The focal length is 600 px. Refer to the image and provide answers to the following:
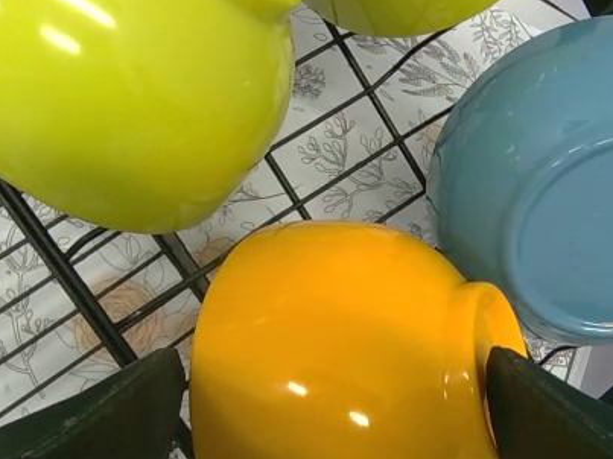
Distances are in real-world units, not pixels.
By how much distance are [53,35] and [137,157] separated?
2.8cm

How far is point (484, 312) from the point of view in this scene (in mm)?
143

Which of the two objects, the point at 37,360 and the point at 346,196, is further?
the point at 346,196

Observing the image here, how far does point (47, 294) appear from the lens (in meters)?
0.273

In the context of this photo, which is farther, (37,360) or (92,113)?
(37,360)

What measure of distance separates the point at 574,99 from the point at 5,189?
0.156 metres

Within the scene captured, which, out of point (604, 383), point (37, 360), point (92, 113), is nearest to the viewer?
point (92, 113)

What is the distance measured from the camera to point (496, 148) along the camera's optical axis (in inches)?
7.15

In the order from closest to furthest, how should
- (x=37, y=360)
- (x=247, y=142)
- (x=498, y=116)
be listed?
(x=247, y=142) → (x=498, y=116) → (x=37, y=360)

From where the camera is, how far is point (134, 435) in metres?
0.112

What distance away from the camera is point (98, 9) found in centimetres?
12.4

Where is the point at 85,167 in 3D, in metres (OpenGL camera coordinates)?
(-0.048, 0.013, -0.133)

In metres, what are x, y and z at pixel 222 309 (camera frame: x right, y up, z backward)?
(-0.020, -0.019, -0.141)

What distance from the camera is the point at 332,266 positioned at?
0.469 feet

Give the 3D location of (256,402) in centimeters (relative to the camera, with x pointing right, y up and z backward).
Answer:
(-1.1, -3.8, -12.8)

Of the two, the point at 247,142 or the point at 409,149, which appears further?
the point at 409,149

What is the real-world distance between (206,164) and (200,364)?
0.153ft

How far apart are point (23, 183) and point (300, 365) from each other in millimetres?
71

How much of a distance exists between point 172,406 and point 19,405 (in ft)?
0.539

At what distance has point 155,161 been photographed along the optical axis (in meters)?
0.138

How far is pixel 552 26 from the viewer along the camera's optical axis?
35.8 cm

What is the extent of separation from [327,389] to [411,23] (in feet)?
0.419

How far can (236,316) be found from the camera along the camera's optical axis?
13.8 centimetres
